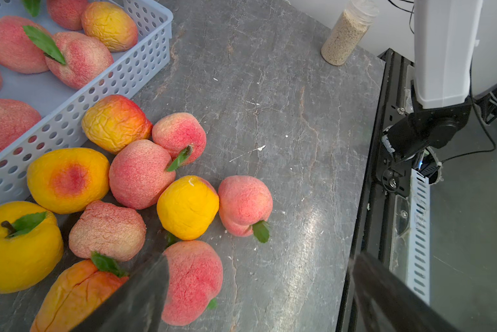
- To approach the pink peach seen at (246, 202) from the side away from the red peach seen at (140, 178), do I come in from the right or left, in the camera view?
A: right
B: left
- A
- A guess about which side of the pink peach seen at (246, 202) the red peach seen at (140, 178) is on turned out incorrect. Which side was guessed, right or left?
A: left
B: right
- B
